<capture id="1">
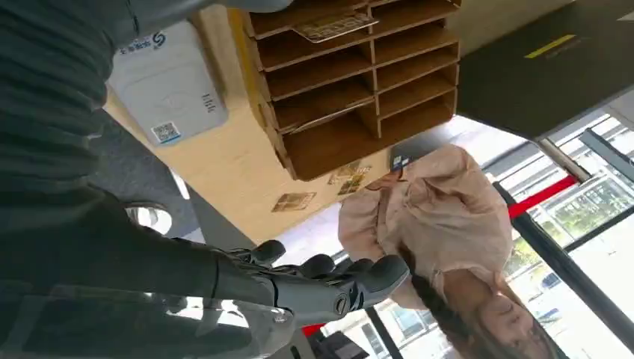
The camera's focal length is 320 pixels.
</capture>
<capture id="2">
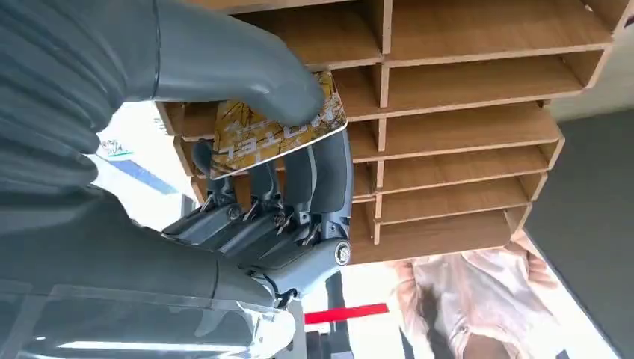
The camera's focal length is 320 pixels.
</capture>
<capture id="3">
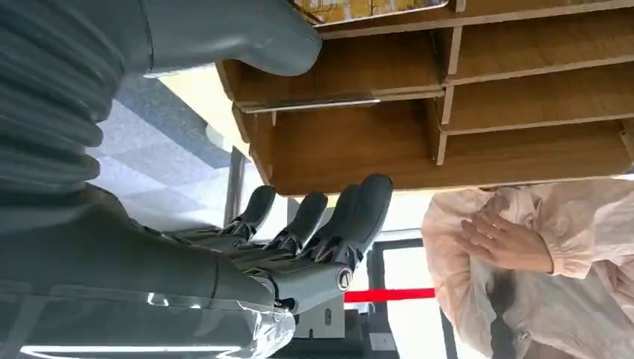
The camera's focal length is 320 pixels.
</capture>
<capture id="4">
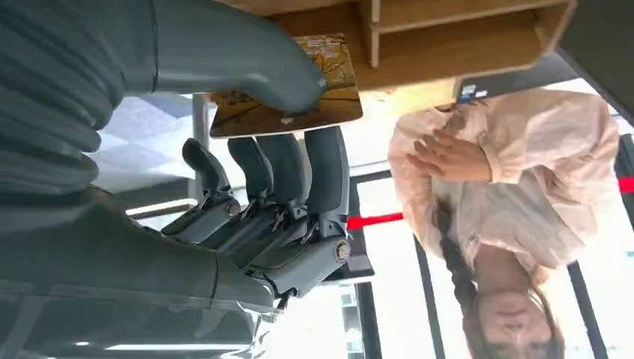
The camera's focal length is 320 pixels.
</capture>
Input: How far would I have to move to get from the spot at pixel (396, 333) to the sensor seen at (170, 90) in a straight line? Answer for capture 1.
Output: It's about 3554 mm.
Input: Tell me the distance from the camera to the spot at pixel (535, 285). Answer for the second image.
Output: The camera is 778 mm from the spot at pixel (535, 285).
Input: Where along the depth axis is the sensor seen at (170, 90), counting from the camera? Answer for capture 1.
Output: Estimated at 294 mm.
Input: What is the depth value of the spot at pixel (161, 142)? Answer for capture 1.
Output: Somewhere near 331 mm.
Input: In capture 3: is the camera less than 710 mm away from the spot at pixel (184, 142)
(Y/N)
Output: N.
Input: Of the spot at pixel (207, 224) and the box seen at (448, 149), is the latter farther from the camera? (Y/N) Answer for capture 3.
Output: N.
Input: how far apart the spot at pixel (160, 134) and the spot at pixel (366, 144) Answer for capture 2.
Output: approx 163 mm
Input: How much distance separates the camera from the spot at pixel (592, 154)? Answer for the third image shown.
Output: Around 169 mm.
